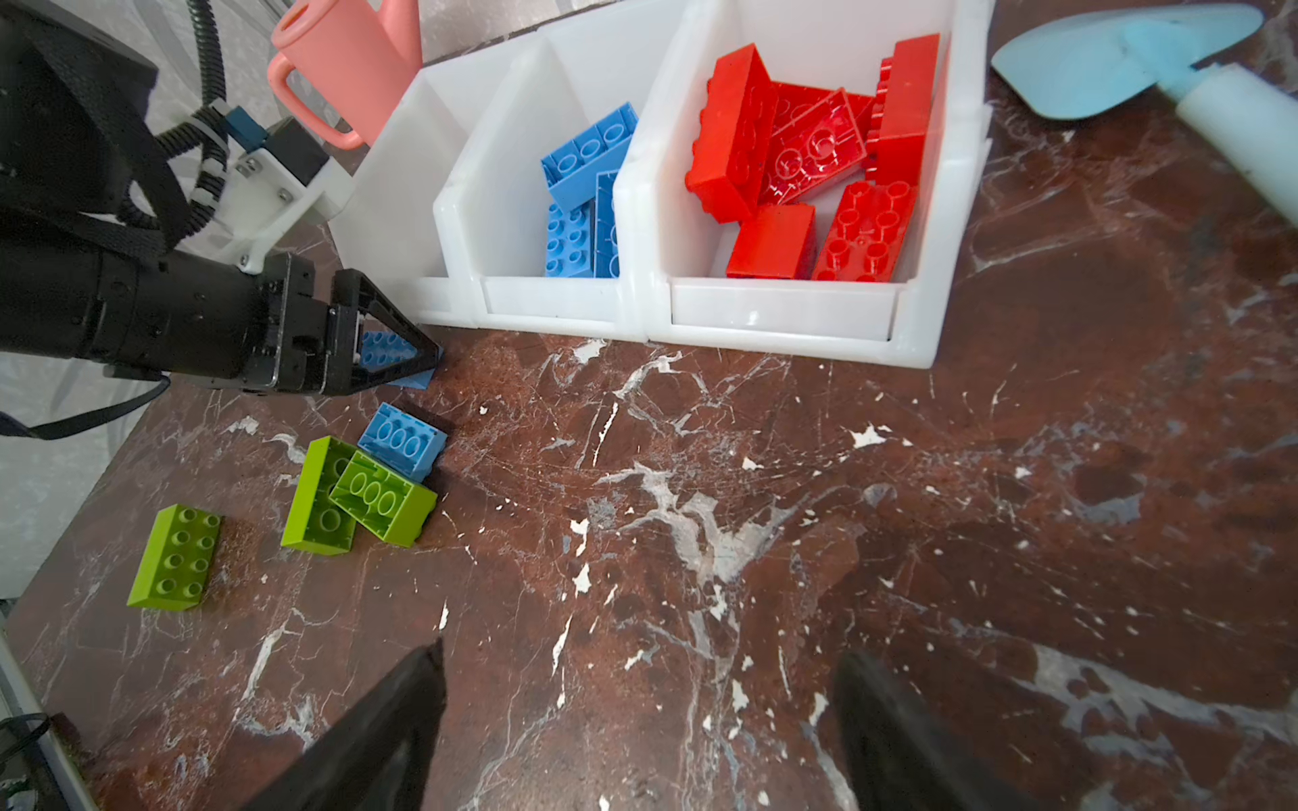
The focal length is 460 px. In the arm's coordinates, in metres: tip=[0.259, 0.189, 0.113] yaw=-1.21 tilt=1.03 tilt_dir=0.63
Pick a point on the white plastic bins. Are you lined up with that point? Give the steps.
White plastic bins: pixel (562, 309)
Going straight down, the gripper lands at: (736, 673)
Gap right in the image ~ -0.064 m
Gap up in the image ~ 0.161 m
Image right, in the arm's axes = (cos(yaw), sin(yaw)) = (cos(-1.21), sin(-1.21)) = (0.353, -0.936)
Image up, in the arm's axes = (-sin(yaw), cos(yaw)) = (0.936, 0.353)
Move = gap right * image right + gap up * image up = -0.064 * (0.353, -0.936) + 0.161 * (0.936, 0.353) = (0.128, 0.117) m
Target = tip + move = (0.259, 0.189) + (0.128, 0.117) = (0.387, 0.306) m
Length of the move = sqrt(0.128**2 + 0.117**2) = 0.173 m
Lined up (within 0.02 m)? 0.173 >= 0.02, so no
